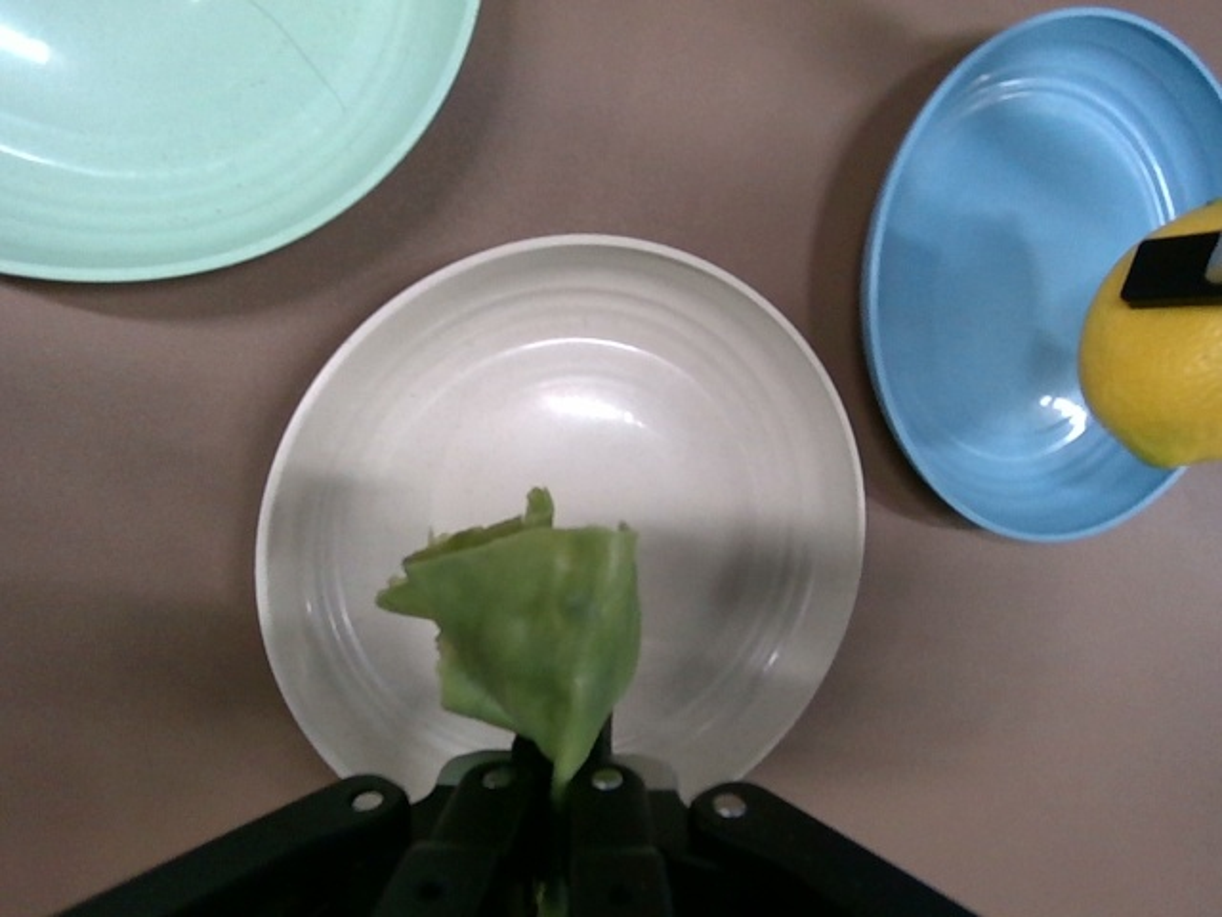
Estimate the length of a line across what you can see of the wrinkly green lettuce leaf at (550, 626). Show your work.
Actual span ≈ 4.8 cm
Edge pixels: (429, 543), (629, 681)
Apparent span = √((629 - 429)² + (681 - 543)²) = 243 px
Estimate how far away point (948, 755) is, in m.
0.33
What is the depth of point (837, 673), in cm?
29.9
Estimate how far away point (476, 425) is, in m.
0.23
